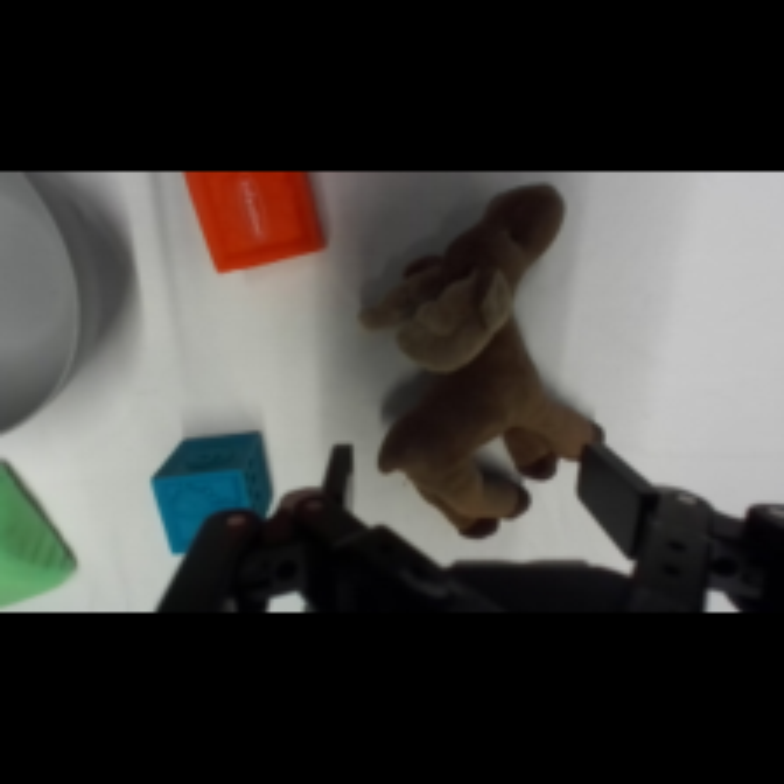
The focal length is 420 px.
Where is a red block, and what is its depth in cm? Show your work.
Pixel: (257, 215)
Opposite edges: (200, 225), (312, 197)
Apparent size = sqrt((312 - 200)**2 + (225 - 197)**2) = 115 px
True size ~ 5.7 cm
Distance from the camera = focal length * true size / apparent size = 420 * 5.7 / 115 = 20.8 cm
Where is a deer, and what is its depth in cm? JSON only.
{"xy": [477, 376], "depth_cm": 24.3}
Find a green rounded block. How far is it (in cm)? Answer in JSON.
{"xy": [26, 540], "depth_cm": 29.2}
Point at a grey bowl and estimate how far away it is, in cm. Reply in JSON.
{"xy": [54, 299], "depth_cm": 26.5}
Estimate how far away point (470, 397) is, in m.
0.244
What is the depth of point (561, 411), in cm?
26.7
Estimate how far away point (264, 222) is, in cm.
21.3
